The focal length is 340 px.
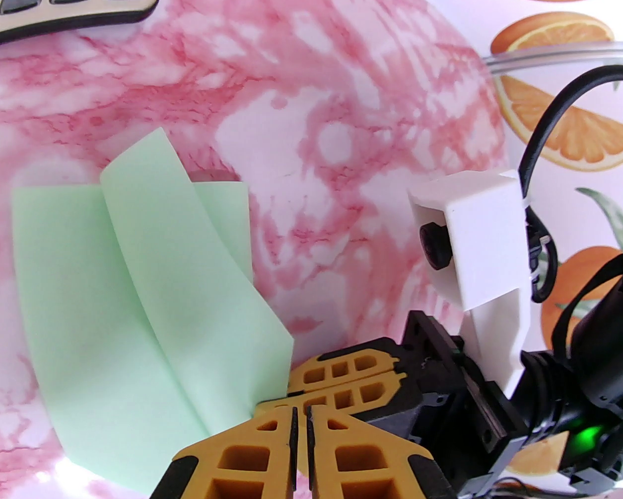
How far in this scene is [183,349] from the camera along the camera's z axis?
11.3 cm

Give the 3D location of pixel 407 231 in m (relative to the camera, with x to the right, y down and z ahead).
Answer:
(0.069, -0.013, 0.234)

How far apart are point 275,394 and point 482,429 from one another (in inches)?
3.46

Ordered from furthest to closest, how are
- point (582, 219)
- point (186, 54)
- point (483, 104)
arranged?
point (582, 219)
point (483, 104)
point (186, 54)

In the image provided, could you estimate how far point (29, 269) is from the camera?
79 millimetres

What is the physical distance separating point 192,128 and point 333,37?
12.3cm

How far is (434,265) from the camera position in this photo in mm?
121

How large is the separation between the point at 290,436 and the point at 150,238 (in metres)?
0.077

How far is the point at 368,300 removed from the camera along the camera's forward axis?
0.661 feet

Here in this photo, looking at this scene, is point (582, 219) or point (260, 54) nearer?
point (260, 54)

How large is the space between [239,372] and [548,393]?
14.9 cm

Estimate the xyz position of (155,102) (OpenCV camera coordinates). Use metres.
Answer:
(-0.060, -0.058, 0.111)

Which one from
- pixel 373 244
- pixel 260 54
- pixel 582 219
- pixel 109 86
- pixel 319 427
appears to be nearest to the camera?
pixel 319 427

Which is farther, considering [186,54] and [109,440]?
[186,54]

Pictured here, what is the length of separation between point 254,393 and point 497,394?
10.0 cm

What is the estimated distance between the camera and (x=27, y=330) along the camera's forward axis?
0.077m

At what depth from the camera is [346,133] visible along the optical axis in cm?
18.8

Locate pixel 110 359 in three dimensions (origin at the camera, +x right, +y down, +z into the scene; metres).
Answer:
(-0.072, 0.040, 0.100)

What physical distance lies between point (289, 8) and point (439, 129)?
185 mm

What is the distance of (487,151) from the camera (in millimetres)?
402

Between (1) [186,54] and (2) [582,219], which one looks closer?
(1) [186,54]

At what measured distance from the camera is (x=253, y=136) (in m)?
0.144

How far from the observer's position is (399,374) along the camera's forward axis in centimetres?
12.9
